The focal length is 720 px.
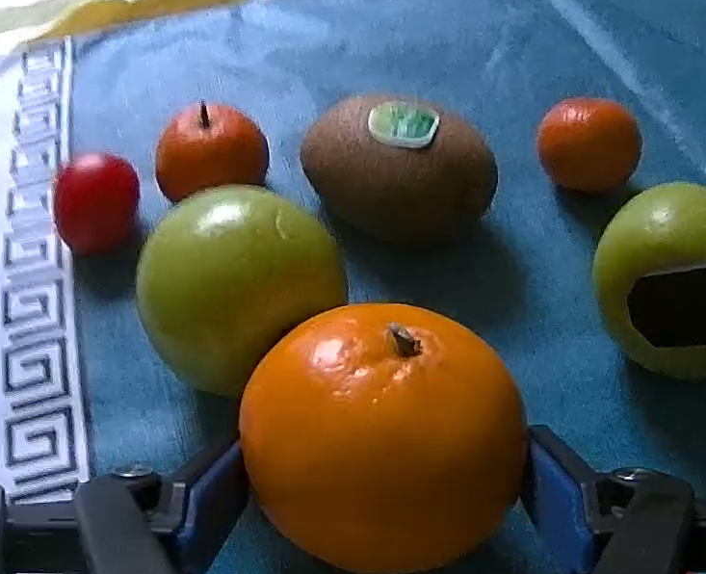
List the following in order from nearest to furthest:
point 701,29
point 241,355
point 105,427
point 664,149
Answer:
point 241,355 < point 105,427 < point 664,149 < point 701,29

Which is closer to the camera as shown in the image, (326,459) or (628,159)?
(326,459)

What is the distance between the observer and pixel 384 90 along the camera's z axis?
11.33 inches

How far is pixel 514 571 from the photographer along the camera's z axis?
0.546 feet

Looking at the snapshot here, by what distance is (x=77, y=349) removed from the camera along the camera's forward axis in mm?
210

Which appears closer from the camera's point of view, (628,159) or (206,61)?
(628,159)

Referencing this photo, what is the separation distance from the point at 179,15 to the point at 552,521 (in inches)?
11.77

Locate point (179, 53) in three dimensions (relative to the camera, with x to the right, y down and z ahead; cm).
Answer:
(-7.9, -10.5, 30.7)

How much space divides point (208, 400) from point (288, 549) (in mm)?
50

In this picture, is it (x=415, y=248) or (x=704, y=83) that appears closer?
(x=415, y=248)

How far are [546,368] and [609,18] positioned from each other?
0.694ft

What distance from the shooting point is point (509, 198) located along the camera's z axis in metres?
0.25

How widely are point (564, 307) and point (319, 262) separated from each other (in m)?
0.08

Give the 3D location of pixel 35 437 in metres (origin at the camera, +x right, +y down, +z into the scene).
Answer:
(-0.092, 0.043, 0.191)

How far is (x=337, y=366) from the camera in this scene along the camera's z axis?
13.1 centimetres

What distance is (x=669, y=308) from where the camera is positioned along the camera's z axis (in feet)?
0.51

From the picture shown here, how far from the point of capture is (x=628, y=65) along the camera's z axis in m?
0.30

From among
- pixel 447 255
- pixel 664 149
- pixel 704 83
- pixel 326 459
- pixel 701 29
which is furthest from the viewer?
pixel 701 29

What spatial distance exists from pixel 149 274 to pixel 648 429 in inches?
5.58

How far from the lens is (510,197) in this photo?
0.25 m

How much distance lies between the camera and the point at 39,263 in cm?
23.1

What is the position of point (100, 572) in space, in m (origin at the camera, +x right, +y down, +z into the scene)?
(-0.030, 0.034, 0.078)

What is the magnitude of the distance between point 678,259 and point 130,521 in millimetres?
143
